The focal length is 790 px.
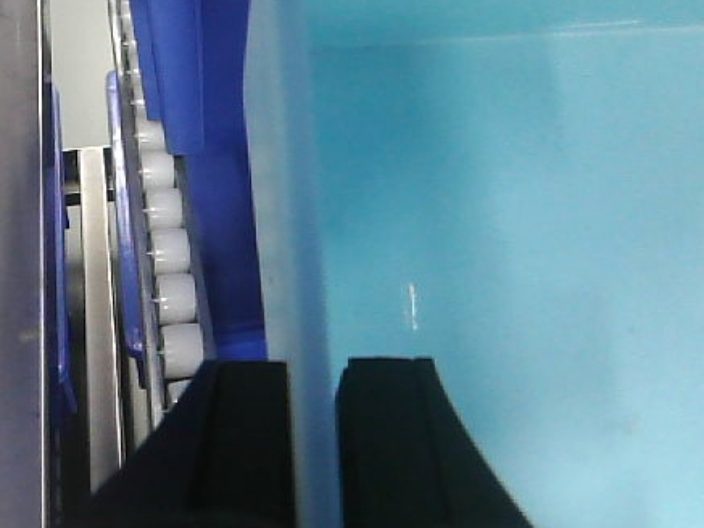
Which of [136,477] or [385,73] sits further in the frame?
[385,73]

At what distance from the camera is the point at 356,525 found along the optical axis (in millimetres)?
82

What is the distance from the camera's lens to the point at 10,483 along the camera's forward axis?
359mm

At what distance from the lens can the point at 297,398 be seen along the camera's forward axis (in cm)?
10.4

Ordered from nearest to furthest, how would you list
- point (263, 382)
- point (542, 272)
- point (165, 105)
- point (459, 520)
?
point (459, 520) < point (263, 382) < point (542, 272) < point (165, 105)

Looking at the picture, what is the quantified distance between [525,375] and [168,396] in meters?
0.300

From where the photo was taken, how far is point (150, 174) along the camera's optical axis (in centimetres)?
53.4

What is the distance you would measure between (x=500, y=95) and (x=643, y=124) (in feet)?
0.128

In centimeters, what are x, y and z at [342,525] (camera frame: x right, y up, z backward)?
(-0.1, -2.7, -8.7)

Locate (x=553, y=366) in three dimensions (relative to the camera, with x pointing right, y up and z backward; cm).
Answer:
(5.1, -2.6, -21.2)

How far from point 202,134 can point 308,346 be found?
424mm

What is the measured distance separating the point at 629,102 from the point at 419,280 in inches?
3.05

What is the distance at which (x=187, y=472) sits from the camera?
8.7 centimetres

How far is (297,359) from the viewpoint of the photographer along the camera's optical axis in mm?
110

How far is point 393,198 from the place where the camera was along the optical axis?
21.9 cm

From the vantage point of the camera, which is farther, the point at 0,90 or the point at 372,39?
the point at 0,90

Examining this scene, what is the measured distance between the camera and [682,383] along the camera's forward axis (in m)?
0.212

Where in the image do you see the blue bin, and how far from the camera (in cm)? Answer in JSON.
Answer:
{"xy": [579, 239], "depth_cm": 21.2}
